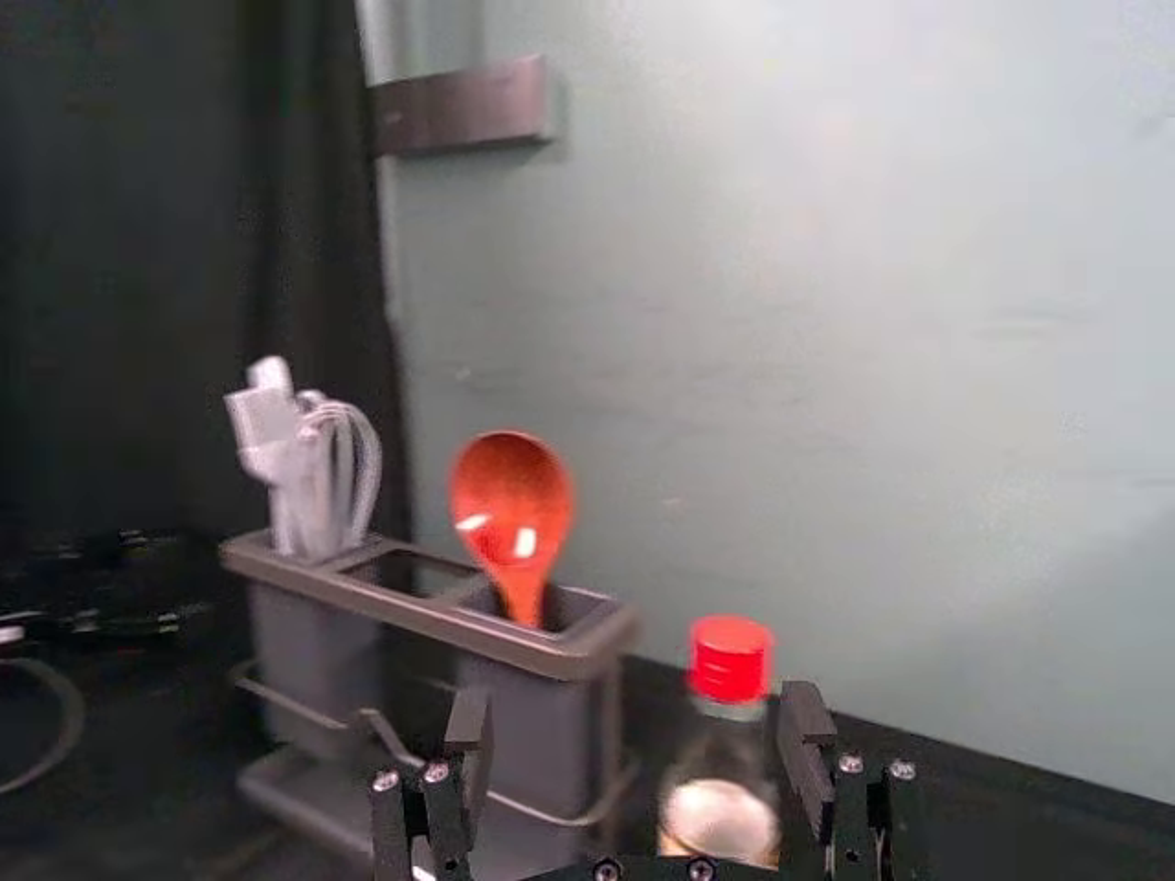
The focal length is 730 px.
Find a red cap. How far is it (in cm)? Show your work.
Pixel: (731, 646)
Opposite edges: (728, 702), (732, 618)
Apparent size = √((732 − 728)² + (702 − 618)²) = 84 px
Physical size ≈ 3.3 cm
Depth = focal length × physical size / apparent size = 730 × 3.3 / 84 = 28.7 cm
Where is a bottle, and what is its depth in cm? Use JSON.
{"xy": [720, 797], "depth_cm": 29.0}
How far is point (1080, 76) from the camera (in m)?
0.622
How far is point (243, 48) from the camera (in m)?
0.852
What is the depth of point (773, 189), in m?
0.764
